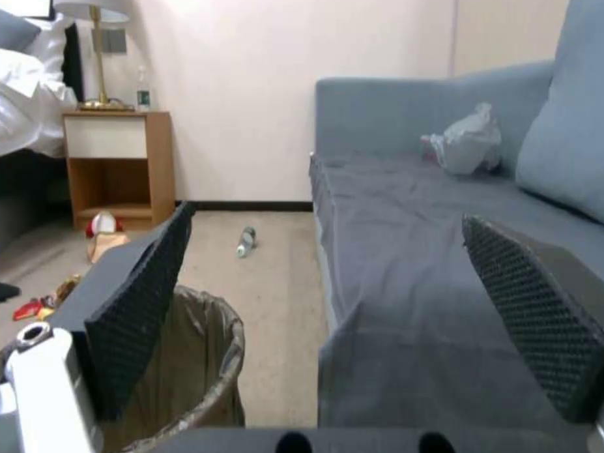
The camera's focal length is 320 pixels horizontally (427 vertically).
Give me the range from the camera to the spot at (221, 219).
65.0 inches.
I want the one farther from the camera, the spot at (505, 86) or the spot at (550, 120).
The spot at (505, 86).
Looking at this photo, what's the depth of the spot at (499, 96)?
40.5 inches.
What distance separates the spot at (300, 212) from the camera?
70.2 inches.
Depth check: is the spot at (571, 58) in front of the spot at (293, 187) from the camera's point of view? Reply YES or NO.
YES.
